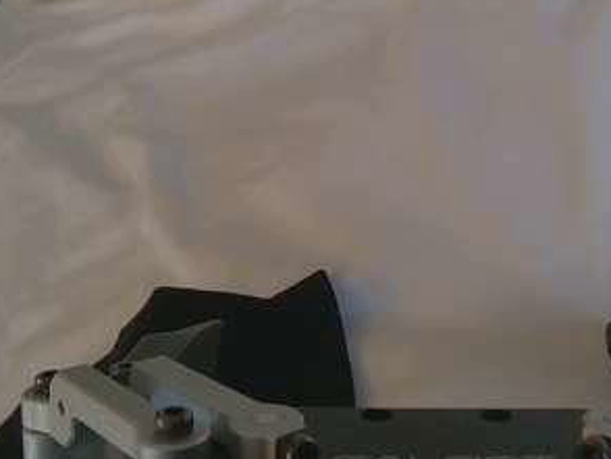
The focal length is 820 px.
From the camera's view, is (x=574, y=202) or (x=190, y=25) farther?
(x=190, y=25)

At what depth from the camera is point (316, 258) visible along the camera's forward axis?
29.0cm

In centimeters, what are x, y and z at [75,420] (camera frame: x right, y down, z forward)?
(-4.0, 3.4, 15.2)

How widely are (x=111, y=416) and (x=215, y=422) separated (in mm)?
18

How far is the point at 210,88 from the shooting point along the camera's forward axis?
0.461m

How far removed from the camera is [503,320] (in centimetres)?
23.0

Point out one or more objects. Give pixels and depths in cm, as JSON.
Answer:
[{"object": "sleeve", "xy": [262, 322], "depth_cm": 25.5}]

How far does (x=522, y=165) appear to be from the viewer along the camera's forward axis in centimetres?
26.0

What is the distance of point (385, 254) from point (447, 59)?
0.099 metres

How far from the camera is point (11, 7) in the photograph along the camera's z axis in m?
1.204

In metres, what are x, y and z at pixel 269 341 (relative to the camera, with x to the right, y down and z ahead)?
(-0.010, 0.033, 0.253)

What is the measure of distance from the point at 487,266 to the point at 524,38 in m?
0.104

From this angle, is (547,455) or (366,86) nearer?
(547,455)

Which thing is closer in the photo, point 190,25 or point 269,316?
point 269,316

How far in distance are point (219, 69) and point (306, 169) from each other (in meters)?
0.164

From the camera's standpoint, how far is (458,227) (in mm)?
261

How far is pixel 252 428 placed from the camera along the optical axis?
0.418 feet

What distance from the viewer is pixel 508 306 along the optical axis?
0.761 feet
